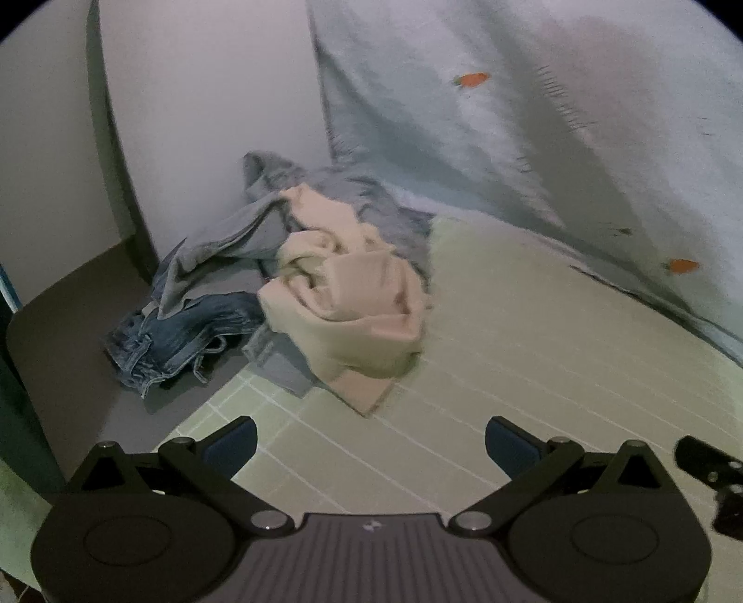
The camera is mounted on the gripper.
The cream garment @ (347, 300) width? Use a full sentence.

For the cream garment @ (347, 300), the width is 0.186 m.

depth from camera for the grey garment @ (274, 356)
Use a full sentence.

The grey garment @ (274, 356) appears at a camera distance of 0.371 m.

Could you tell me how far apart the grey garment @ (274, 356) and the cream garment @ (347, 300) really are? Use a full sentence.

From the grey garment @ (274, 356) to the cream garment @ (347, 300) it is 0.118 m.

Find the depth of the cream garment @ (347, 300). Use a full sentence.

Relative to the camera, the cream garment @ (347, 300) sits at a depth of 0.311 m.

